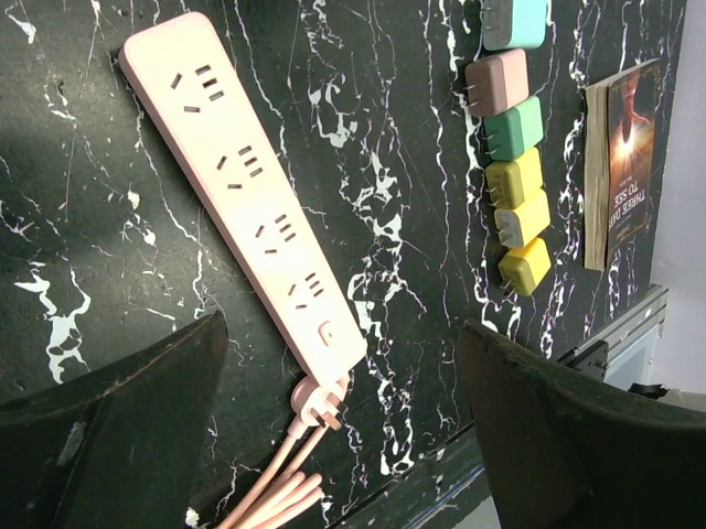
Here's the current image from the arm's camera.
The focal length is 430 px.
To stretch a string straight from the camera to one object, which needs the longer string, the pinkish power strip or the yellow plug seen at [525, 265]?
the yellow plug
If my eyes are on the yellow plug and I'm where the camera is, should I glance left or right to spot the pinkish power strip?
left
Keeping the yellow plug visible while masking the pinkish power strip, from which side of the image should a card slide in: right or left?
left
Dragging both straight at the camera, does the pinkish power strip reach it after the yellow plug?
no
